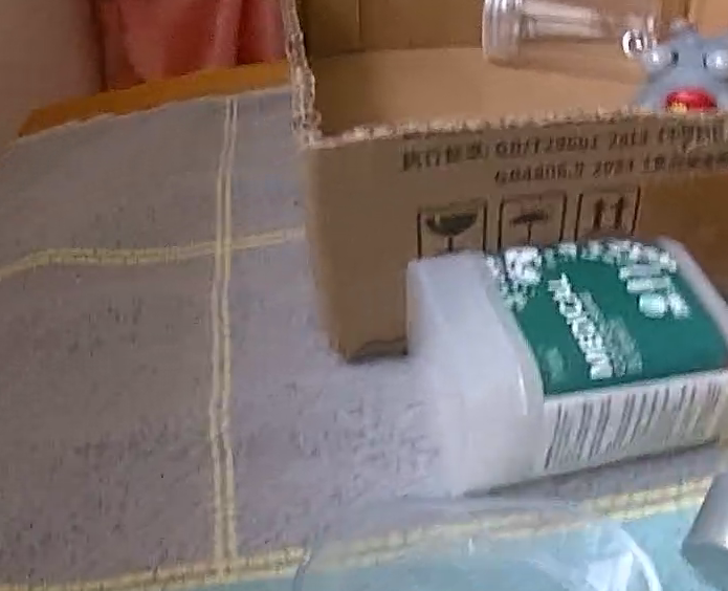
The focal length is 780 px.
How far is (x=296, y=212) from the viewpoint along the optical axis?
324 mm

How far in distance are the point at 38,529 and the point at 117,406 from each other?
0.165 ft

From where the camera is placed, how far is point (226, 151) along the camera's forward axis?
372 mm

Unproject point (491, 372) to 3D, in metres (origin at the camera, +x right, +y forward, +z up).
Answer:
(0.030, 0.183, -0.018)

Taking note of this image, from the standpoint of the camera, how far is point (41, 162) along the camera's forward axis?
1.270ft

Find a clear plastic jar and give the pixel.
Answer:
[568, 17]

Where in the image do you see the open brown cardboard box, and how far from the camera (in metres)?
[589,190], 0.221 metres

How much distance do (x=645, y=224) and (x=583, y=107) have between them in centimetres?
15.4

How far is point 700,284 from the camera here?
0.21m

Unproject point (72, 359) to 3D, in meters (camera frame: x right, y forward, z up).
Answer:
(-0.102, 0.259, -0.019)

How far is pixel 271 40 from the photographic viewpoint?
77.9cm

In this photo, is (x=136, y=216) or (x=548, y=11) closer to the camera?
(x=136, y=216)

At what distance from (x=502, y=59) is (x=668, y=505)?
0.28 metres

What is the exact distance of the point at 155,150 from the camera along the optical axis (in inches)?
14.96

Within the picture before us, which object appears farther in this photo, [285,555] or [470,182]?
[470,182]

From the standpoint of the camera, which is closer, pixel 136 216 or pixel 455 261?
pixel 455 261

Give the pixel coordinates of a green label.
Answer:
(578, 368)

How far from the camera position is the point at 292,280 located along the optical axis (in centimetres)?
28.6

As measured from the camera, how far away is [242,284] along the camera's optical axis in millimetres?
286

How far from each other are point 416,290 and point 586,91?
219 millimetres
